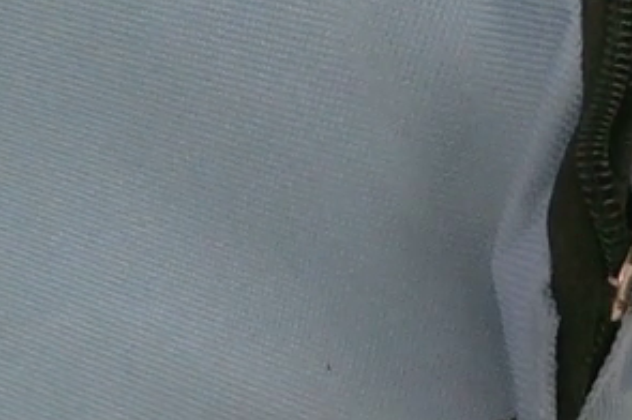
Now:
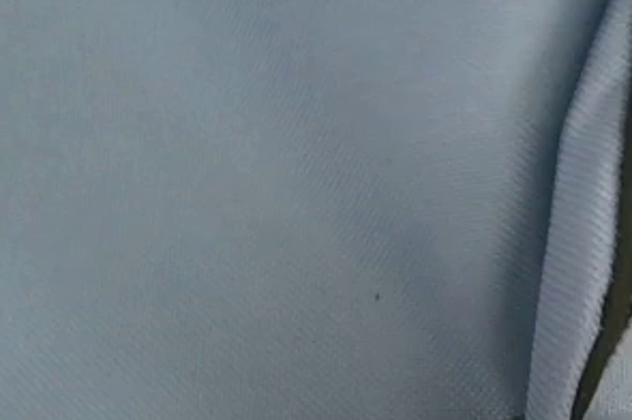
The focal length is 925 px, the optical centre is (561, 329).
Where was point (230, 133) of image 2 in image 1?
out of view
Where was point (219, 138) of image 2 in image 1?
out of view
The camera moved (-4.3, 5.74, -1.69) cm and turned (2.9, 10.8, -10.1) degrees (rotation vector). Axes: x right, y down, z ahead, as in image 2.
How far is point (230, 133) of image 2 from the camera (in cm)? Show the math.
In image 1: out of view, so can't triangulate
Estimated depth ~ 16.4 cm
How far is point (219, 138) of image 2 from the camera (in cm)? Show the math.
In image 1: out of view, so can't triangulate
Estimated depth ~ 16.4 cm
